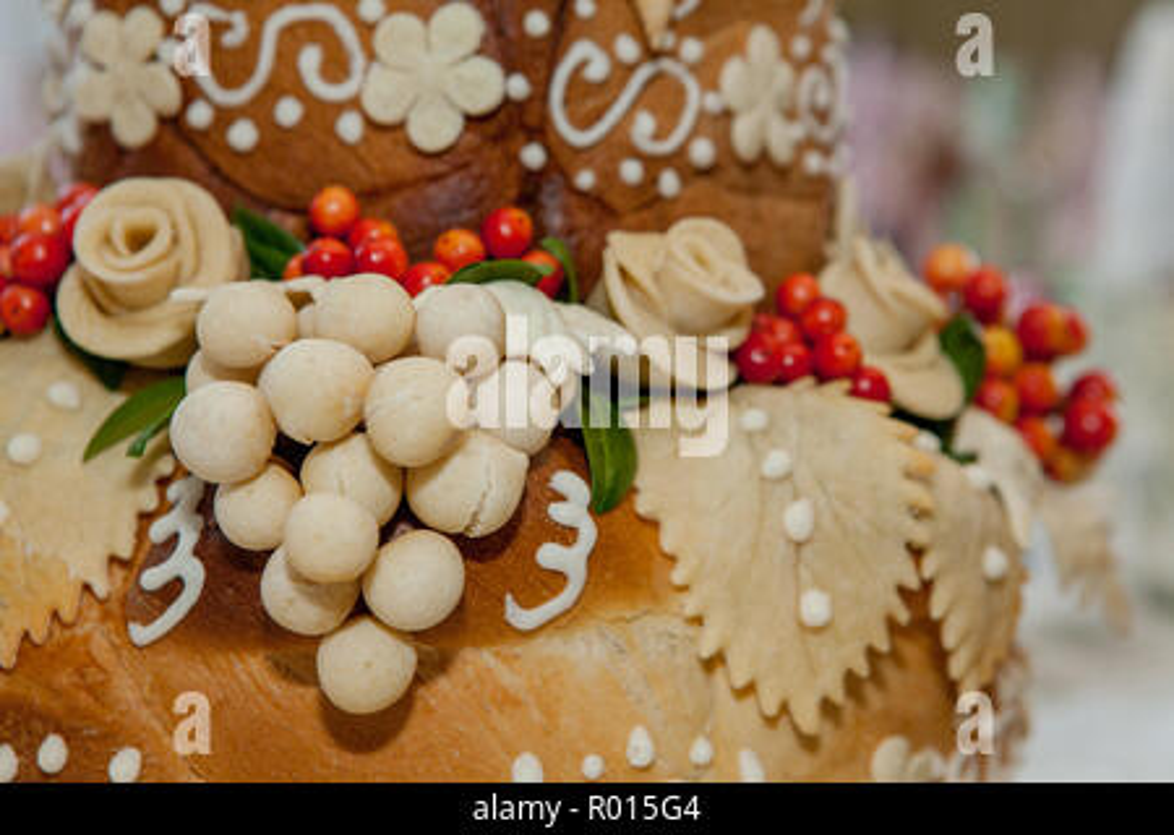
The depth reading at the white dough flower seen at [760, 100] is 0.47 meters.
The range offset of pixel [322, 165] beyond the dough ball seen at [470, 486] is 0.06 meters.
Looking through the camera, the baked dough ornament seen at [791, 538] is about 0.43 meters away.
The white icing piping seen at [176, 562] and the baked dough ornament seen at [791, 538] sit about 0.14 meters from each other.
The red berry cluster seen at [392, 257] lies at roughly 0.43 meters from the camera.
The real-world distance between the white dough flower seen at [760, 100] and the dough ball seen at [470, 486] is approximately 0.15 meters.
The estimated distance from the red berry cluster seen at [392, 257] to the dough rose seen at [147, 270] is 0.06 meters.
